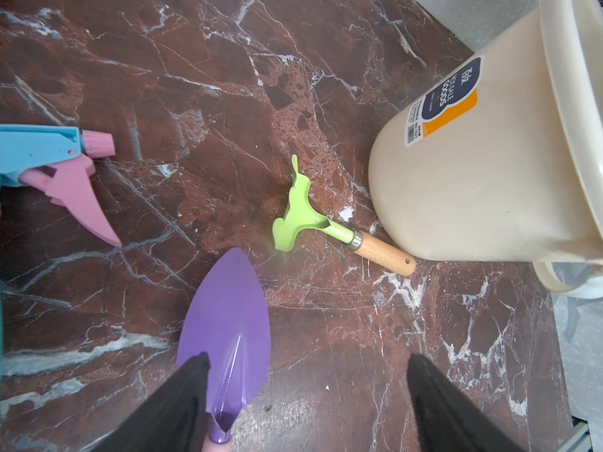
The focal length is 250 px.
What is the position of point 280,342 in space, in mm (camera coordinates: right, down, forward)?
(-17, 92, 215)

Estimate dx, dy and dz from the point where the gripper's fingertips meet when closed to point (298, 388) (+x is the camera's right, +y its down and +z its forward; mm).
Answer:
(-4, 79, 120)

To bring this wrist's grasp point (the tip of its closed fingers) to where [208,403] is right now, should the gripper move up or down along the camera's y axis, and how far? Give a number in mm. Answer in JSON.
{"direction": "down", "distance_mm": 51}

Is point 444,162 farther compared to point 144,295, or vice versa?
point 444,162

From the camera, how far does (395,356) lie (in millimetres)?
277

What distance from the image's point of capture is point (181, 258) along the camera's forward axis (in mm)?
187

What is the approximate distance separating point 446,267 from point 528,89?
9.84 inches

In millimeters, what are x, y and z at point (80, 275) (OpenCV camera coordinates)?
(-134, 28, 157)

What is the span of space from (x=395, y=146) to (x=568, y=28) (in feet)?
0.428

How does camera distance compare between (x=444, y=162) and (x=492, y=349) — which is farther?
(x=492, y=349)

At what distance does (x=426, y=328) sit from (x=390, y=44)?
37.1cm

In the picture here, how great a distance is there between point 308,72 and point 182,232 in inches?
8.14

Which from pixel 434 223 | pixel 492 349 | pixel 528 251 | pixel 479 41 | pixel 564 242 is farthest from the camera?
pixel 479 41

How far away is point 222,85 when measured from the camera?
0.223 m

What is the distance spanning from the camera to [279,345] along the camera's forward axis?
0.214 meters

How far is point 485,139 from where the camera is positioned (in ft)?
0.564

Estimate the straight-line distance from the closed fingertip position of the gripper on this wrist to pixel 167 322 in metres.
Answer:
0.125

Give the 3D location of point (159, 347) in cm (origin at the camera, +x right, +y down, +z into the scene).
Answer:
(-9.5, 7.6, 17.2)

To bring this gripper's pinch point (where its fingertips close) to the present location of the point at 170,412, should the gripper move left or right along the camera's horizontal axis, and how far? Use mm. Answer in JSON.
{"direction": "left", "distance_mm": 39}

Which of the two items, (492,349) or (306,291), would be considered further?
(492,349)

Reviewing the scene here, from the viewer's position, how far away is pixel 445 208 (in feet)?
0.697

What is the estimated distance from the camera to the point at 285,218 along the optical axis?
0.222 metres

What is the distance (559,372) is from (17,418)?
771 millimetres

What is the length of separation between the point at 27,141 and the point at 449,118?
275mm

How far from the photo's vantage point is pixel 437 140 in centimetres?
20.5

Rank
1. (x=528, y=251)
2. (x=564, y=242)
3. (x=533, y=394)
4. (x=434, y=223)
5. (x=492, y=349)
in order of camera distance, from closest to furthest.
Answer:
(x=564, y=242)
(x=528, y=251)
(x=434, y=223)
(x=492, y=349)
(x=533, y=394)

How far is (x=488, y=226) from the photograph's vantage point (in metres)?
0.192
